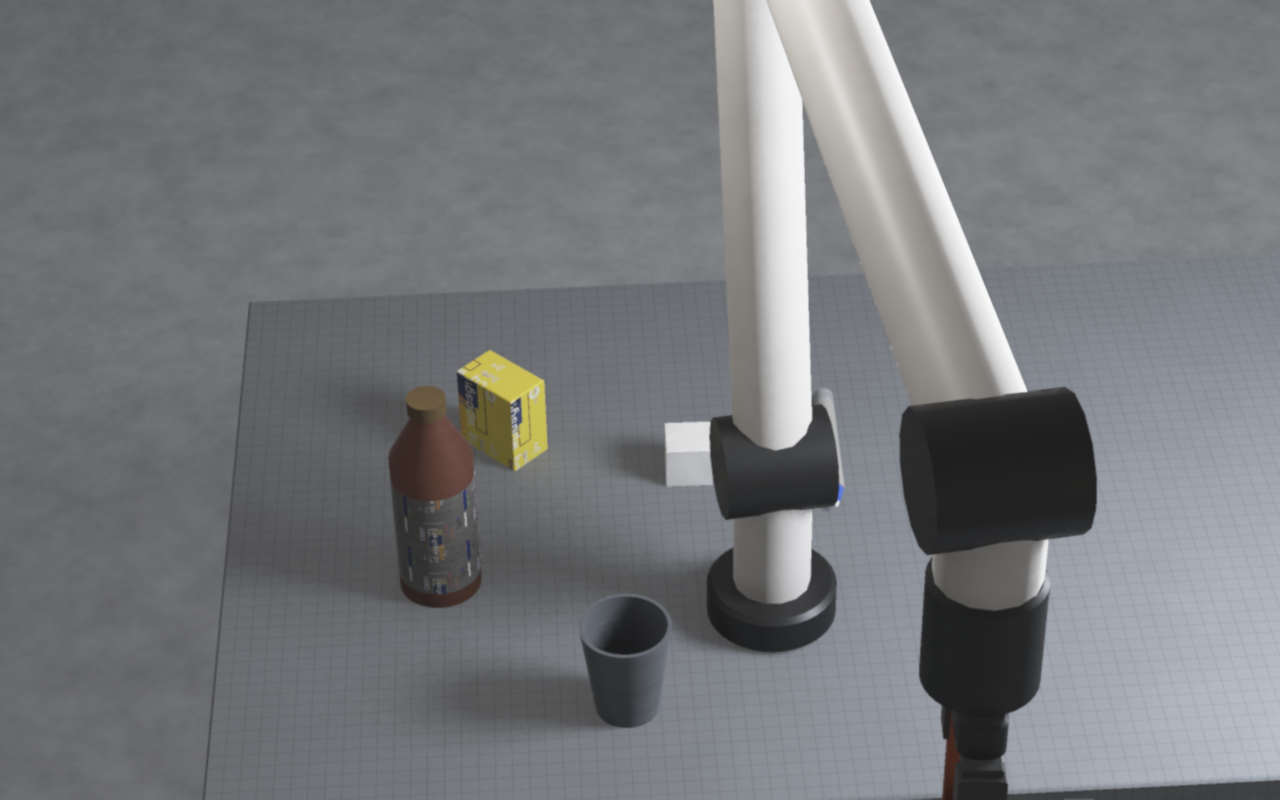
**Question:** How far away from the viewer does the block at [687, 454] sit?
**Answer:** 7.5 feet

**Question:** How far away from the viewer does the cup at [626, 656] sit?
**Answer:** 6.7 feet

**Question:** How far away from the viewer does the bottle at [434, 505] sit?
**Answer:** 7.0 feet

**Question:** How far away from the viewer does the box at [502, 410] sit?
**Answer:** 7.6 feet

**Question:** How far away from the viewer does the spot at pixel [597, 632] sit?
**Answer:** 6.9 feet

